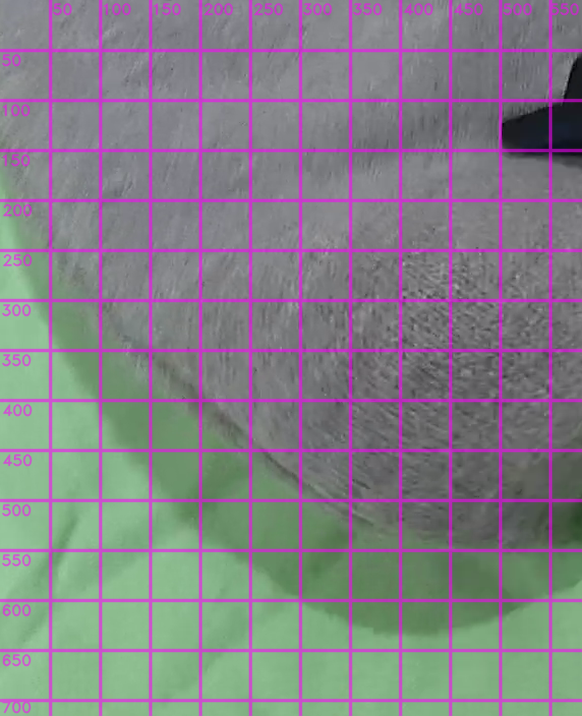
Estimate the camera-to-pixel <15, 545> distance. approximately 119 millimeters
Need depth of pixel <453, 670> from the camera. approximately 91 millimeters
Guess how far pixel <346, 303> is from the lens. approximately 82 millimeters
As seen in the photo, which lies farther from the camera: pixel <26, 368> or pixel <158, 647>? pixel <26, 368>
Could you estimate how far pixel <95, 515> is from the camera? approximately 119 millimeters
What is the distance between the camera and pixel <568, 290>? approximately 76 millimeters
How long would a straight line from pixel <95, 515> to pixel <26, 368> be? approximately 40 millimeters
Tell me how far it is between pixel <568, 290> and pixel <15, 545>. approximately 114 millimeters
